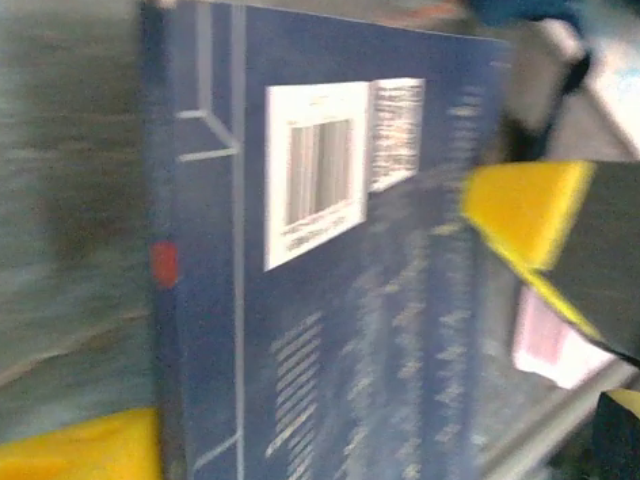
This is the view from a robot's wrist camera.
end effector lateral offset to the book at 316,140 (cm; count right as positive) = -1.4
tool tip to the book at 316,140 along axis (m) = 0.032
